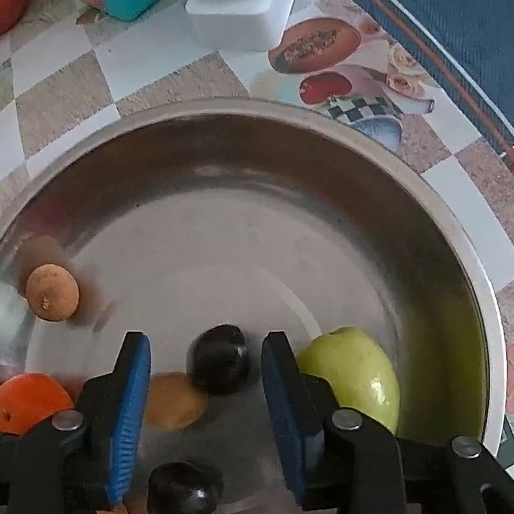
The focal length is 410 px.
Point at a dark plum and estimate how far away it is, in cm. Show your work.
Position in the image: (218, 358)
Opposite edges: (186, 365), (250, 357)
Apparent size = sqrt((250 - 186)**2 + (365 - 357)**2) = 64 px
True size ~ 2.2 cm
Depth = focal length * true size / apparent size = 410 * 2.2 / 64 = 14.1 cm
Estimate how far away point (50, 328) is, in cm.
19.1
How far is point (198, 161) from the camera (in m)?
0.179
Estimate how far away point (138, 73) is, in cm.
22.5
